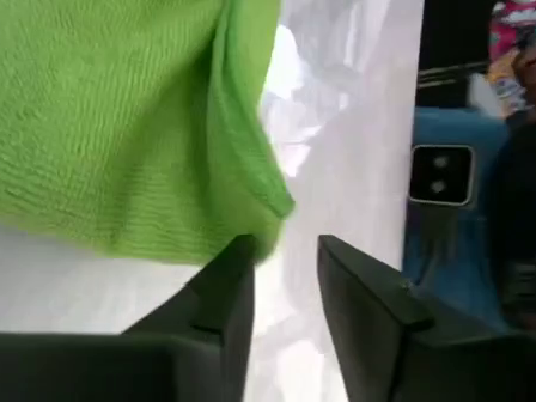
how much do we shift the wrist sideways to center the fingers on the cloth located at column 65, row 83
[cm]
Around 5.7 centimeters to the left.

